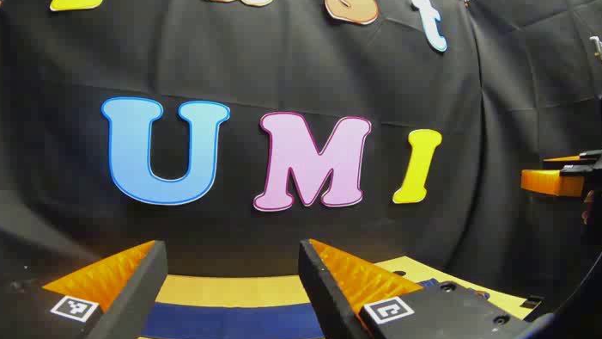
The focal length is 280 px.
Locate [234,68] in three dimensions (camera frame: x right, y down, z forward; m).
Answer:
(-0.168, -0.298, 0.668)

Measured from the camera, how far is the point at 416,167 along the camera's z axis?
994 mm

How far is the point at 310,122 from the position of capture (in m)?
0.779

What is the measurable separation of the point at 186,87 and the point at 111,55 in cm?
23.6

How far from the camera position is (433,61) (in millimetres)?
935

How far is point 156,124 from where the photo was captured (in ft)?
2.062

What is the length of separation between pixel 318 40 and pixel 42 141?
878 millimetres

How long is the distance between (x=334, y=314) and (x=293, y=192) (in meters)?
0.719

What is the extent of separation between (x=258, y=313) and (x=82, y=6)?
1089 mm

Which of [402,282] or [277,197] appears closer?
[402,282]

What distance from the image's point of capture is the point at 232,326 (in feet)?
1.910

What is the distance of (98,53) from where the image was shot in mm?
521

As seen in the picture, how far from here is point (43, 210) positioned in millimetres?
558

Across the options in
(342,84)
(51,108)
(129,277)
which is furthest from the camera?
(342,84)

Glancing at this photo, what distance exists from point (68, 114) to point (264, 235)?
0.684 metres

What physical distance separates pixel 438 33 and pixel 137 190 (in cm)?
126.4

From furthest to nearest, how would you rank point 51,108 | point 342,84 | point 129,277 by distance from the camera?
point 342,84, point 51,108, point 129,277

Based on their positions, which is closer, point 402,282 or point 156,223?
point 402,282

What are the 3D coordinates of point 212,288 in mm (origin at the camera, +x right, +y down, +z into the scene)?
(-246, 434, 767)

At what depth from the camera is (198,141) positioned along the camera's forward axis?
26.38 inches

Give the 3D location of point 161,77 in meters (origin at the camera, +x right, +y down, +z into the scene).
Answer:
(-0.351, -0.259, 0.602)

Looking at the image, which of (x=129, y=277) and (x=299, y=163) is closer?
(x=129, y=277)

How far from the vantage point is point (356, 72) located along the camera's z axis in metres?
0.819
